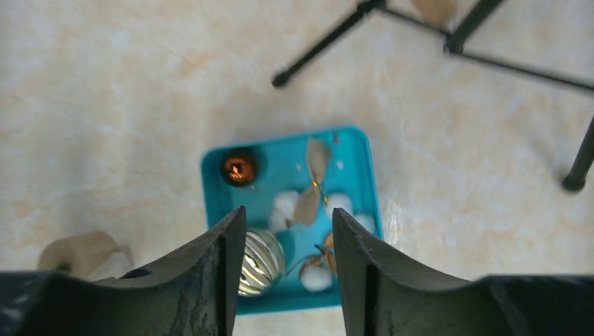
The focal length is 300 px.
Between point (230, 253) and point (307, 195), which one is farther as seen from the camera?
point (307, 195)

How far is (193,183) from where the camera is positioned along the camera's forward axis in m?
0.393

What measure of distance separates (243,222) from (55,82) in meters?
0.456

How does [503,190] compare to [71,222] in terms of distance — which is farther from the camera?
[71,222]

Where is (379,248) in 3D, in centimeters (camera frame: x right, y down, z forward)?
(2.5, 2.4, 9.3)

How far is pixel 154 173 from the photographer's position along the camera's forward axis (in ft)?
1.313

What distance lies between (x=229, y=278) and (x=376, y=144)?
299 millimetres

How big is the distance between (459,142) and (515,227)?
11.5 centimetres

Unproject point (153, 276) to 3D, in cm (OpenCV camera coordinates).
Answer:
(-3.2, 2.4, 6.7)

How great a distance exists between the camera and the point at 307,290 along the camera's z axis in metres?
0.363

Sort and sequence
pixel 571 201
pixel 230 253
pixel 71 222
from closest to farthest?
pixel 230 253 → pixel 571 201 → pixel 71 222

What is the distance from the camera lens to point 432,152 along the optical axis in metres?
0.361

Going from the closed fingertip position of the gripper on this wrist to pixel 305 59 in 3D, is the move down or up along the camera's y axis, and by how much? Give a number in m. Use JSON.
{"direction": "up", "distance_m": 0.138}

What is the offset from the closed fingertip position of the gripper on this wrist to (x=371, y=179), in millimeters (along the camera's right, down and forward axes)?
(83, -10, 174)

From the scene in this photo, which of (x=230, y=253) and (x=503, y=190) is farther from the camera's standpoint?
(x=503, y=190)

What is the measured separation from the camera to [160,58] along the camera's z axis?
1.335 ft

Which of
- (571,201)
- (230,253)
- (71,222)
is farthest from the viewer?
(71,222)

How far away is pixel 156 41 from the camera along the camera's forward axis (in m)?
0.409

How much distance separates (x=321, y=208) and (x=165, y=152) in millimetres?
218

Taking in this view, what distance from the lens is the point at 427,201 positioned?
359 millimetres

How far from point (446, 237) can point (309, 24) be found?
0.312 meters

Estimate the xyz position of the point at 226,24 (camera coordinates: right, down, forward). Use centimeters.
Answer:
(-9.3, -19.2, 39.9)

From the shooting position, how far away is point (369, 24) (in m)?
0.377

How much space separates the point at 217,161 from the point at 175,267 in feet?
0.938

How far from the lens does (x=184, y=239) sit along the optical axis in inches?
15.41

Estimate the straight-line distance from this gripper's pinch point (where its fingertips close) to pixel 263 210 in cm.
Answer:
23.4

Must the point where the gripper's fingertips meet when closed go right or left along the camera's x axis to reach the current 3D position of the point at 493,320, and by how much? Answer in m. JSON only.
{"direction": "right", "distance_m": 0.027}
